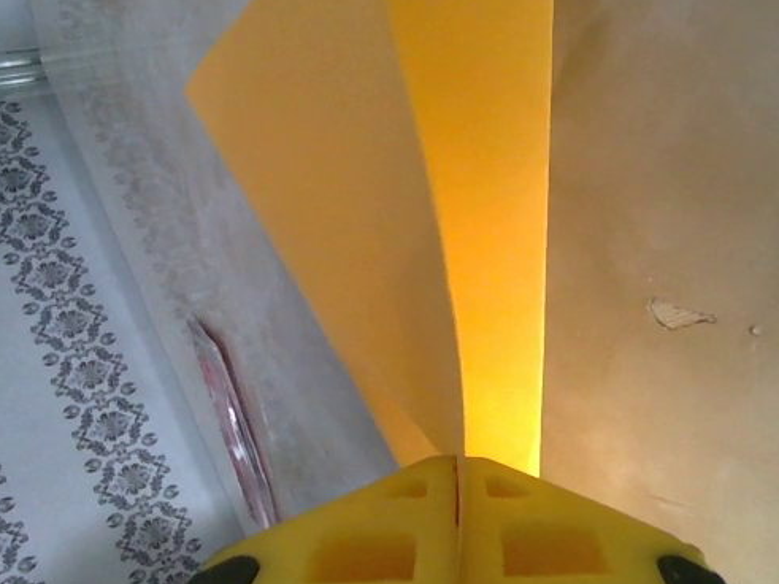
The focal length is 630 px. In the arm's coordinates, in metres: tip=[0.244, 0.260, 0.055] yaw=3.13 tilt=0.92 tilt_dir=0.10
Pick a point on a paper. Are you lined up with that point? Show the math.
Paper: pixel (445, 211)
Going straight down, the gripper lands at: (649, 362)
Offset right in the image ≈ -0.030 m
Offset up in the image ≈ 0.027 m
Image right, in the arm's axes = (cos(yaw), sin(yaw)) = (cos(3.13), sin(3.13)) = (-1.000, 0.012)
Image up, in the arm's axes = (-sin(yaw), cos(yaw)) = (-0.012, -1.000)
Move = offset right * image right + offset up * image up = -0.030 * (-1.000, 0.012) + 0.027 * (-0.012, -1.000) = (0.030, -0.027) m
Target = tip + move = (0.244, 0.260) + (0.030, -0.027) = (0.274, 0.233) m
Distance to move = sqrt(0.030^2 + (-0.027)^2) = 0.040 m
Lined up (within 0.02 m)? 0.040 >= 0.02, so no
